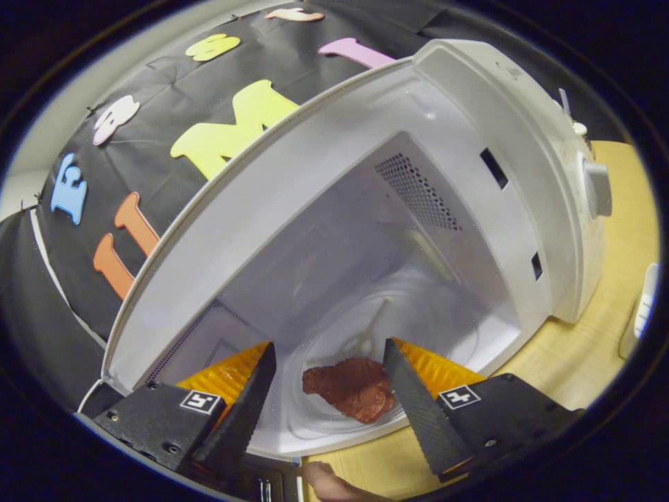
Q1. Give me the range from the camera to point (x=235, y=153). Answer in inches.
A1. Around 17.8 in

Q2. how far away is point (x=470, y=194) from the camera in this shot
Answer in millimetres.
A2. Around 88 mm

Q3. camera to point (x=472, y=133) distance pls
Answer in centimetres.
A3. Around 7.8 cm

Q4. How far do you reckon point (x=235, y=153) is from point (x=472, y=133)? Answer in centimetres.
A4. Around 52.0 cm

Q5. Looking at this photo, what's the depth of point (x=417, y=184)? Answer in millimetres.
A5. Around 112 mm

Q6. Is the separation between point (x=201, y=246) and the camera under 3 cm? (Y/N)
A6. N

